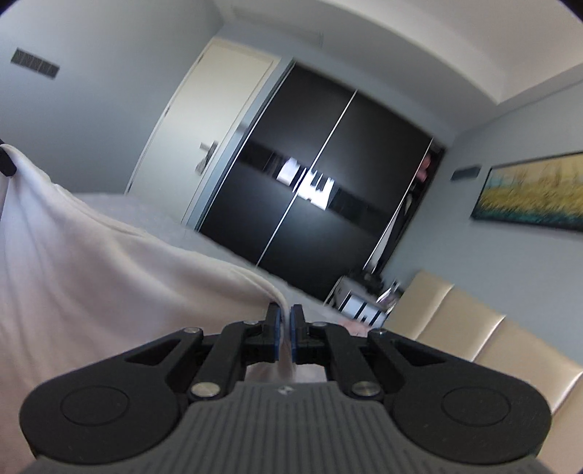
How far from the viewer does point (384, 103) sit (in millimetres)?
2351

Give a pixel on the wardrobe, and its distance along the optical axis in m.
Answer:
(328, 190), 2.539 m

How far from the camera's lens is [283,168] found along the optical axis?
2.537 metres

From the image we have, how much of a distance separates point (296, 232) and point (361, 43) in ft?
6.111

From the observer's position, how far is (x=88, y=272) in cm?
13.5

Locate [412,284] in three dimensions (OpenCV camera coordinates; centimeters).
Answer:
(82.3, 26.0, 167.4)

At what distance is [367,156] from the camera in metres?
2.474

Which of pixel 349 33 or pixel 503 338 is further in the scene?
pixel 349 33

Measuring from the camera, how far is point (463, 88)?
5.172 feet

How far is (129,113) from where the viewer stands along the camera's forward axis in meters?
1.995

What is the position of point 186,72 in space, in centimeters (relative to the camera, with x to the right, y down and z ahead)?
(-108.7, -184.2, 235.0)

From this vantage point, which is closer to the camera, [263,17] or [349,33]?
[349,33]

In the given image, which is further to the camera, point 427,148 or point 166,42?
point 427,148

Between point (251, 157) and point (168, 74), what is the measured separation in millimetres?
1243

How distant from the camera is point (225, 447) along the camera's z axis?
0.038 metres

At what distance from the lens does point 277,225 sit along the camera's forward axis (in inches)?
102.38

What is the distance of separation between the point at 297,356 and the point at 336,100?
2.781 m

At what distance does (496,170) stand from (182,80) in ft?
9.794
